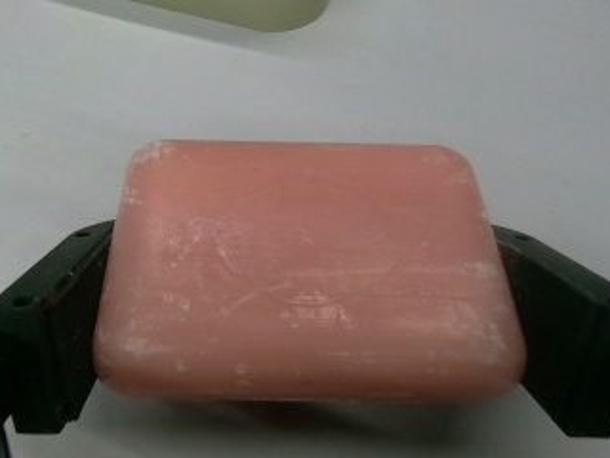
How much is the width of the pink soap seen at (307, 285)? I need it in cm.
Approx. 4.6 cm
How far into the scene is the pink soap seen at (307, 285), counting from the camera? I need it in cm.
Approx. 6.7 cm
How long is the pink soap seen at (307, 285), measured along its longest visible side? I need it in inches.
Approx. 2.6 in
